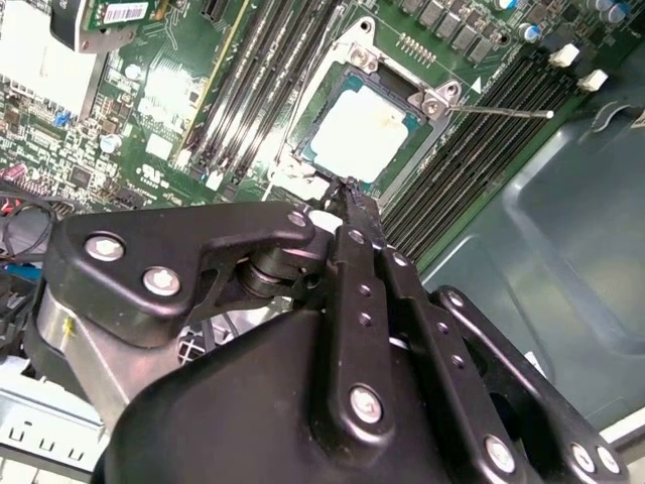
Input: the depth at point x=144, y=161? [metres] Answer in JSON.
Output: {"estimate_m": 0.240}
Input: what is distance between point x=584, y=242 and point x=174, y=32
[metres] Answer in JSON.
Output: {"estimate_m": 0.220}
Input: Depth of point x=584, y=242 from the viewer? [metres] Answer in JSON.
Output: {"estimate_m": 0.174}
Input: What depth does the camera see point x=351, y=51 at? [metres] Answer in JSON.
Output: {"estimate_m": 0.198}
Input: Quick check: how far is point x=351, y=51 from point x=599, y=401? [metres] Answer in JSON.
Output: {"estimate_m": 0.179}
